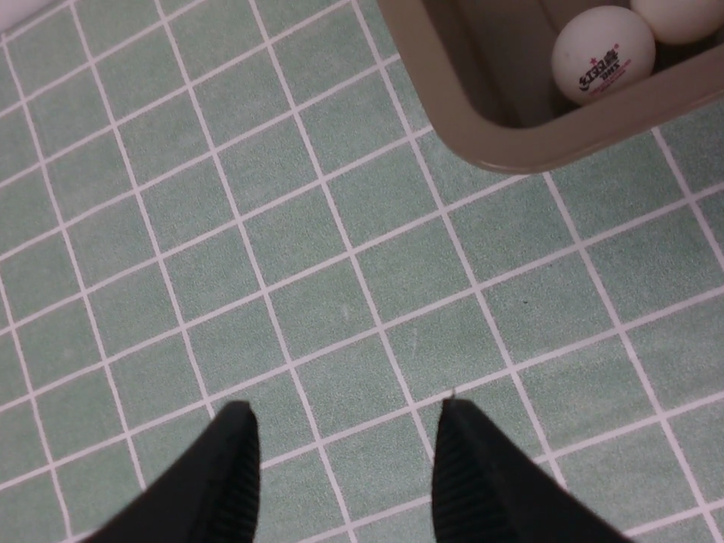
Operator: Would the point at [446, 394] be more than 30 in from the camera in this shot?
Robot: no
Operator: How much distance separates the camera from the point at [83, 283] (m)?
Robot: approx. 0.359 m
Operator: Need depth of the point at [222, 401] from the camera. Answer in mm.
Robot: approx. 333 mm
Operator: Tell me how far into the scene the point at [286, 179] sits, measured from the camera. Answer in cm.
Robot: approx. 33.9 cm
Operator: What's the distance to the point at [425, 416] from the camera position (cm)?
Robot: approx. 31.1 cm
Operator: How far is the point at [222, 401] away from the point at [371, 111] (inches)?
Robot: approx. 6.3 in
